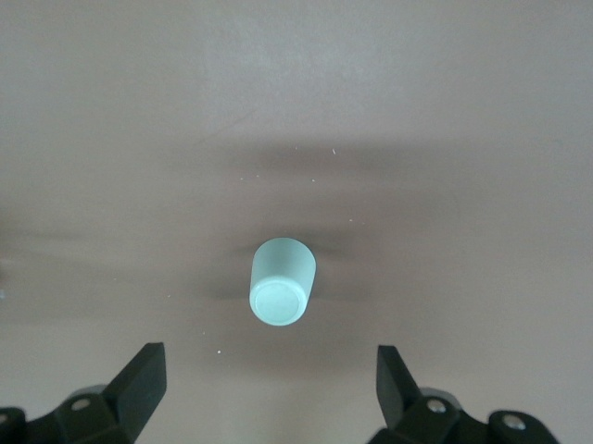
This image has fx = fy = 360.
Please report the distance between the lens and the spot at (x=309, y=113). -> ~37.1 cm
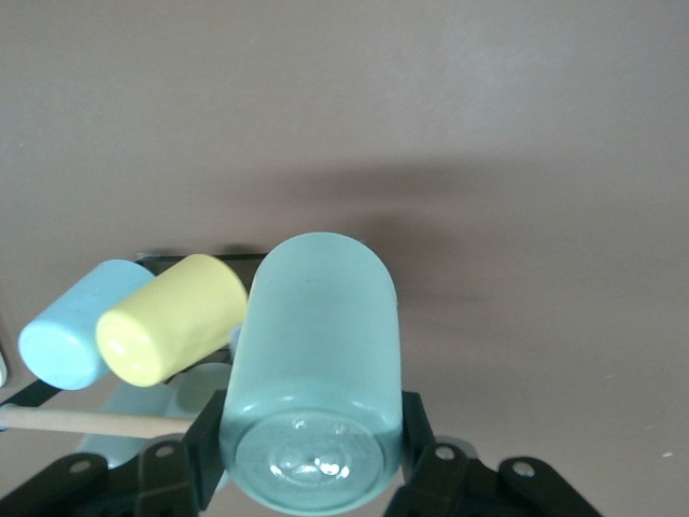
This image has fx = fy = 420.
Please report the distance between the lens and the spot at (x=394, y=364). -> ~13.8 cm
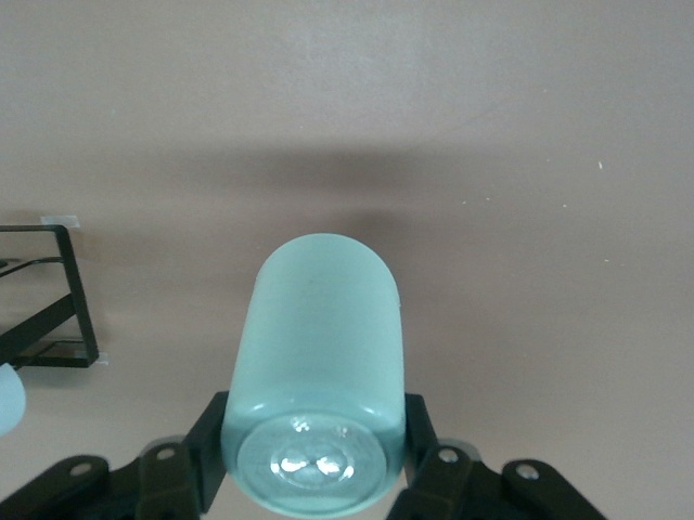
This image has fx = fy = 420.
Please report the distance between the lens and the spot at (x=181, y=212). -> ~33.9 cm
